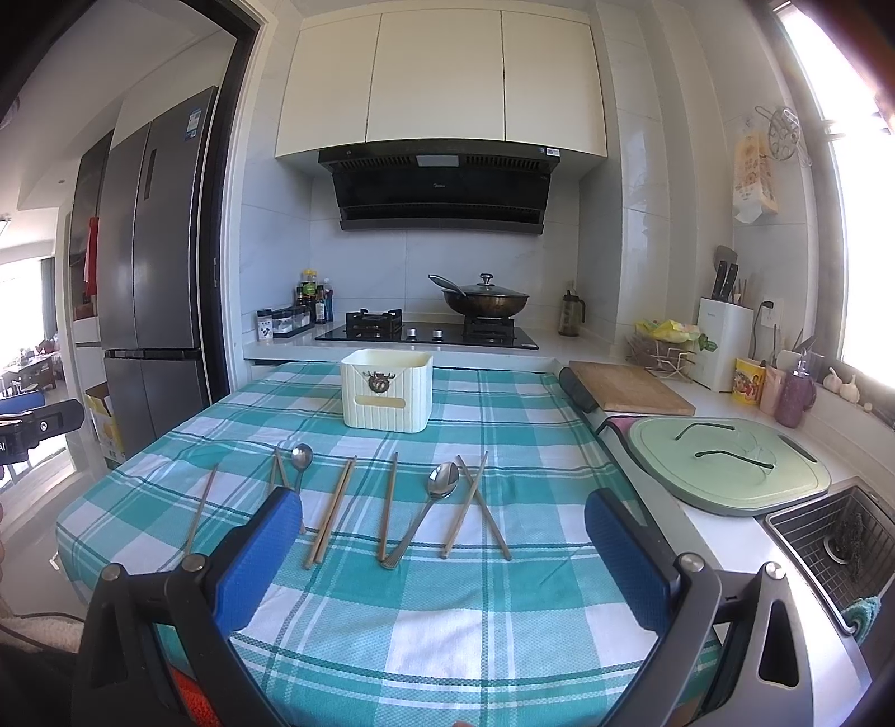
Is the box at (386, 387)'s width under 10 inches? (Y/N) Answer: Y.
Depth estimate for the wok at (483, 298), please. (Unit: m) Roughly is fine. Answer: 1.10 metres.
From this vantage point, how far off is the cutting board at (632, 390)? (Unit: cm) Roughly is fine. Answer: 64 centimetres.
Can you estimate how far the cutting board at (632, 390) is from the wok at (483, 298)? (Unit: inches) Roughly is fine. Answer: 24 inches.
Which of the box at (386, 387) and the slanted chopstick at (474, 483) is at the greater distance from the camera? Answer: The box.
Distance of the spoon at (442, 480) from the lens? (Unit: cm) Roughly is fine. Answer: 45 centimetres.
